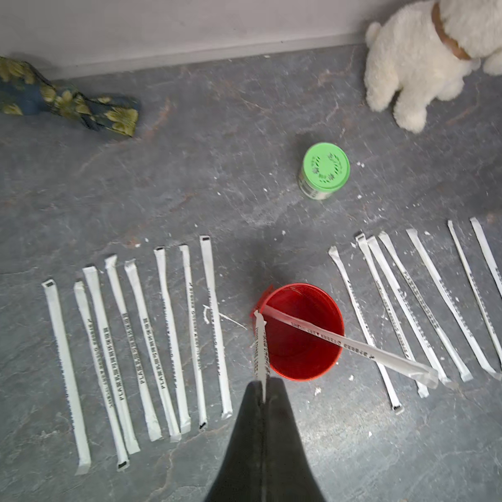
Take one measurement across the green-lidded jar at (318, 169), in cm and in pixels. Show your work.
Physical size ≈ 6.7 cm
Endpoints: (302, 164), (347, 179)
Size in pixels = √((347 - 302)² + (179 - 164)²) = 47 px
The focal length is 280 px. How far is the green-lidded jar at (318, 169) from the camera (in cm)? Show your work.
Depth = focal length × physical size / size in pixels = 280 × 6.7 / 47 = 39.9 cm
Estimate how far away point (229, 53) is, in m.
0.479
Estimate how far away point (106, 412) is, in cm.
36.6
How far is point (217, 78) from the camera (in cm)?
46.9
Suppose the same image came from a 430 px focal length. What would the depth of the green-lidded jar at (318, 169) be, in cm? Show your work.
Depth = focal length × physical size / size in pixels = 430 × 6.7 / 47 = 61.3 cm
